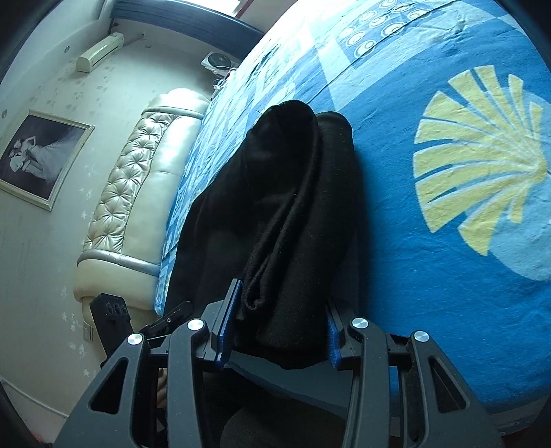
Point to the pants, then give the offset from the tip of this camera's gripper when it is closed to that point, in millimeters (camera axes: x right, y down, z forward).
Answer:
(285, 192), offset (3, -58, -9)

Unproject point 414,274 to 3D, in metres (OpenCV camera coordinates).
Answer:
(0.070, 0.023, 0.092)

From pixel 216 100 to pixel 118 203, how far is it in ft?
3.58

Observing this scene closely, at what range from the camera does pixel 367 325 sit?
73mm

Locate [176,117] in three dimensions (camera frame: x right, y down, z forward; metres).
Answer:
(-0.840, -0.923, 1.395)

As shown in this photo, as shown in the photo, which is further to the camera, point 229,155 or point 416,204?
point 229,155

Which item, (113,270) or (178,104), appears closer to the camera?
(113,270)

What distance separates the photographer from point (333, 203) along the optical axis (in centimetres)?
10.2

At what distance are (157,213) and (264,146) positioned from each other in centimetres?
123.5

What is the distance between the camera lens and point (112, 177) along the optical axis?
1086mm

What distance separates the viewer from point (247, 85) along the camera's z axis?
589 mm

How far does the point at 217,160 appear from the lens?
21.72 inches

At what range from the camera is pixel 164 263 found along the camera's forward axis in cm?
93.9

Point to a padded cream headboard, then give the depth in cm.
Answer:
(138,192), 111.8 cm

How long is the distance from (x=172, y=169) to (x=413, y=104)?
4.740 ft

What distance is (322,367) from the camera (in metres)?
0.13

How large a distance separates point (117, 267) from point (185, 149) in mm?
937

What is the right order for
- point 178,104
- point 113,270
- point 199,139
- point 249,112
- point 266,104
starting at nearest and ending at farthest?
point 266,104, point 249,112, point 113,270, point 199,139, point 178,104

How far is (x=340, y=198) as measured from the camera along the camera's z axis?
0.10 meters
